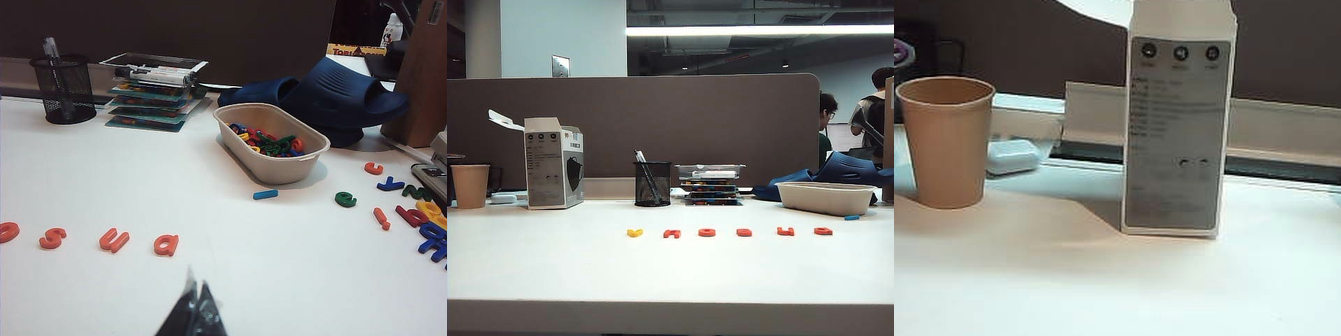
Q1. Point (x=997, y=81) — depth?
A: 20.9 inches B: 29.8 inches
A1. B

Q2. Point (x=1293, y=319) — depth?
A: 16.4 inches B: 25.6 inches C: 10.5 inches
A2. A

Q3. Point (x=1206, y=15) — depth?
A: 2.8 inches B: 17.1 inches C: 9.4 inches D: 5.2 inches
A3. B

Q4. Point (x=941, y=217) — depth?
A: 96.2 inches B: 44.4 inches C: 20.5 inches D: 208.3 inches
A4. C

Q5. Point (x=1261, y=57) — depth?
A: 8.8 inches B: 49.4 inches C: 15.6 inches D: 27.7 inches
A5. D

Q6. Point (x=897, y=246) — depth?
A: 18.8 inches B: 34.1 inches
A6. A

